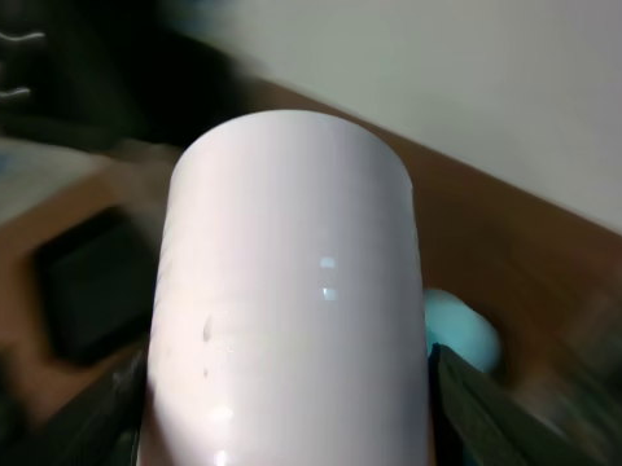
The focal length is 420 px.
- which one closer to camera, the surface at x=451, y=38 or the surface at x=407, y=394?
- Looking at the surface at x=451, y=38 and the surface at x=407, y=394, what sits nearer the lens is the surface at x=407, y=394.
- What's the z-distance of the surface at x=425, y=192 from the camera, in cm?
- The camera sees the surface at x=425, y=192 at a depth of 66.8 cm.
- Farther one, the surface at x=33, y=124 or the surface at x=369, y=355?
- Comparing the surface at x=33, y=124 with the surface at x=369, y=355, the object at greater depth is the surface at x=33, y=124.
- What distance separates the surface at x=563, y=385 from the camera, in cm?
- The camera's distance to the surface at x=563, y=385 comes out to 43.4 cm.
- How distant is the surface at x=451, y=38 from the surface at x=425, y=192, in cm?
- Measured in 3D, the distance from the surface at x=425, y=192 to the surface at x=451, y=38 is 22.2 cm.
- camera to the surface at x=34, y=299 distance pls
I need it in cm.
- The surface at x=34, y=299 has a depth from the camera of 65.0 cm.
- Determine the distance from the surface at x=33, y=124 to the surface at x=407, y=394. I need it in cm.
- From the surface at x=33, y=124 to the surface at x=407, y=394 it is 15.9 cm.
